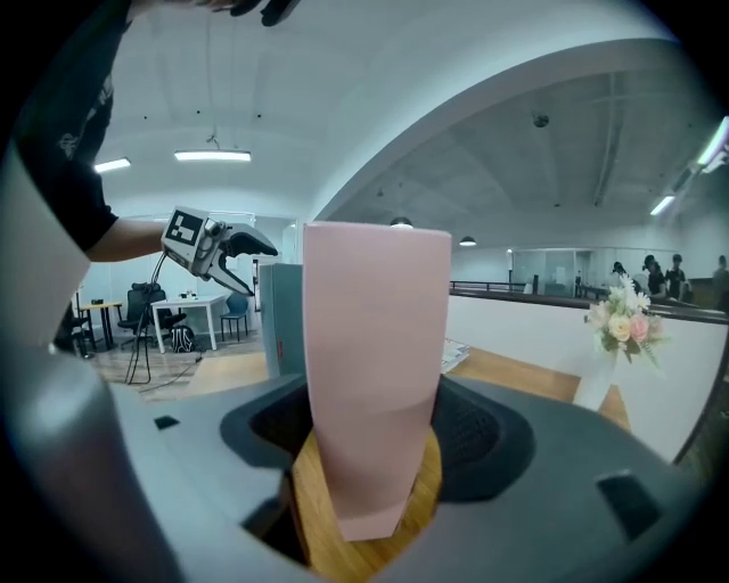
- Not the pixel distance, the real one: how far is the spot at pixel (506,343) from the pink box near (370,343) in millimetres? No need to be exact. Digits only.
= 737
- From the camera's point of view, which is nearer: the spot at pixel (432,317) or the spot at pixel (448,371)?
= spot at pixel (432,317)
- Under 170 mm from the camera, the spot at pixel (359,436)?
= yep
- Can you tell how far the pink box near (370,343) is from the camera in millimetres? No need to be exact. Digits only.
= 67
- depth from camera for the spot at pixel (353,301)
In millimetres, please. No need to be exact. Digits only.
= 65
- I need the actual distance from the spot at pixel (448,371) to the spot at pixel (432,317), not the on-screen one. In millimetres, please. No need to be exact. Digits only.
= 536
